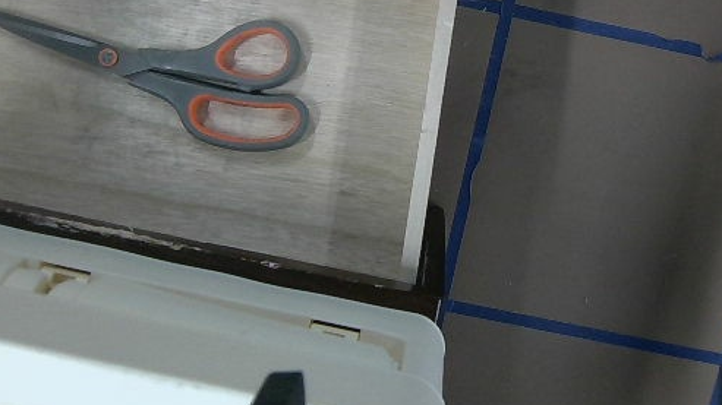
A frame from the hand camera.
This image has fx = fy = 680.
(1) the move, not forward, that aims the claw at the scissors at 208,85? Use cm.
Solution: Needs 16.1 centimeters left and 6.4 centimeters up to point at the scissors at 208,85.
(2) Let me know the depth of the scissors at 208,85. Use cm.
Solution: Roughly 40.4 centimeters from the viewpoint.
